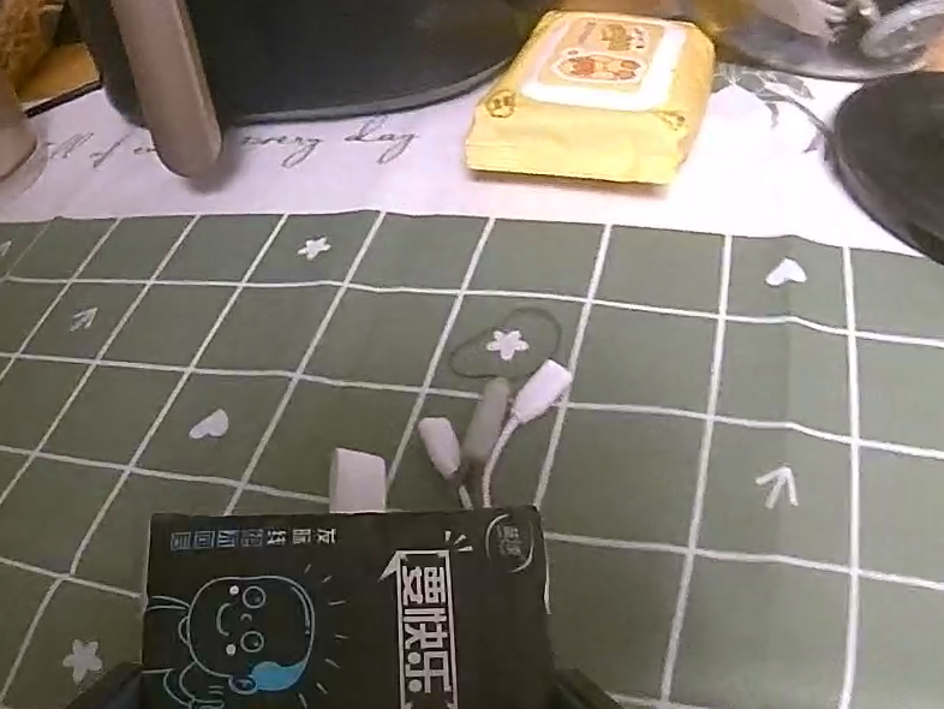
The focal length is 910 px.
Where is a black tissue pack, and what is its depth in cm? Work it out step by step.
Pixel: (346, 656)
Opposite edges: (142, 661), (554, 651)
Span in the image = √((554 - 142)² + (661 - 651)²) = 412 px
True span ≈ 6.3 cm
Distance from the camera = focal length · true span / span in the image = 910 · 6.3 / 412 = 13.9 cm
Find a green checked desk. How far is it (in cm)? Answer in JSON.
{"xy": [843, 595], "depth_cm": 21.8}
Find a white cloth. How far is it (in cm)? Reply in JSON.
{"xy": [242, 162], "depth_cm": 43.7}
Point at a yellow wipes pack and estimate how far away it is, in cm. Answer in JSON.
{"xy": [590, 96], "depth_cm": 33.6}
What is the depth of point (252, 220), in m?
0.40
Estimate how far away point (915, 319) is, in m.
0.27
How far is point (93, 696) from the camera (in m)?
0.12
